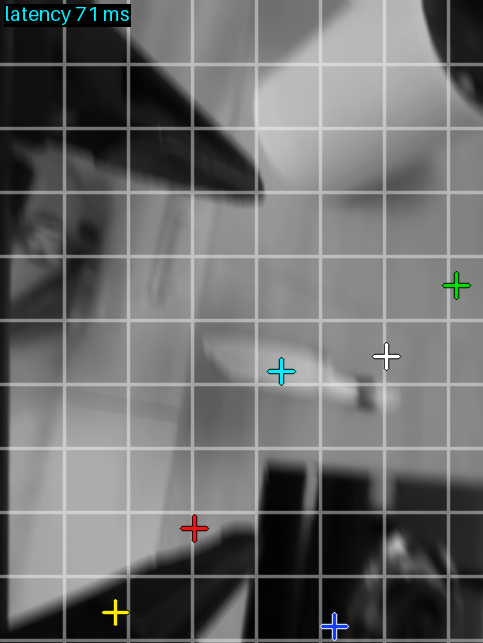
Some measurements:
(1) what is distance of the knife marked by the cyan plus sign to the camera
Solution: approx. 399 mm
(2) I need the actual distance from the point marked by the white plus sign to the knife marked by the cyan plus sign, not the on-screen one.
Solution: approx. 158 mm
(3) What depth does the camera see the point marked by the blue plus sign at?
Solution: approx. 410 mm
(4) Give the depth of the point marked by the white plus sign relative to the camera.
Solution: approx. 491 mm
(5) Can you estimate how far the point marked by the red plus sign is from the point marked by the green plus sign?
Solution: approx. 447 mm
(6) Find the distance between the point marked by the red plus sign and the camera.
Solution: approx. 357 mm
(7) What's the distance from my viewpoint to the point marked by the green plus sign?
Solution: approx. 574 mm
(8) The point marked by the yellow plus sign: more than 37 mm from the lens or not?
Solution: yes
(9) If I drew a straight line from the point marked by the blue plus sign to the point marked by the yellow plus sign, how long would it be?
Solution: approx. 419 mm
